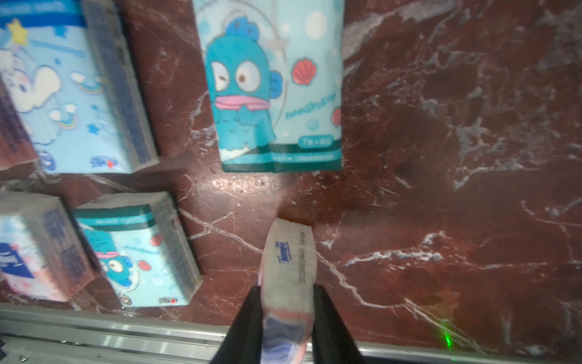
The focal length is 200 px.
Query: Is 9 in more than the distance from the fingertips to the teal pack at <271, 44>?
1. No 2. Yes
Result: 2
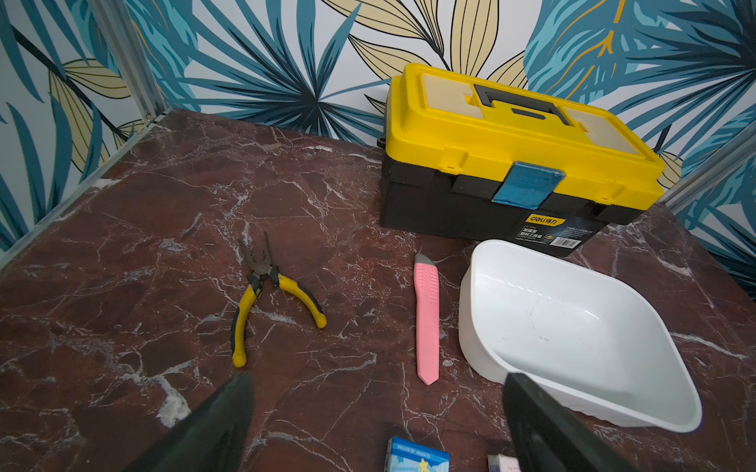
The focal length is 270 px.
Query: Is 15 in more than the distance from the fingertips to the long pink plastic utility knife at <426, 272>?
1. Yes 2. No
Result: 1
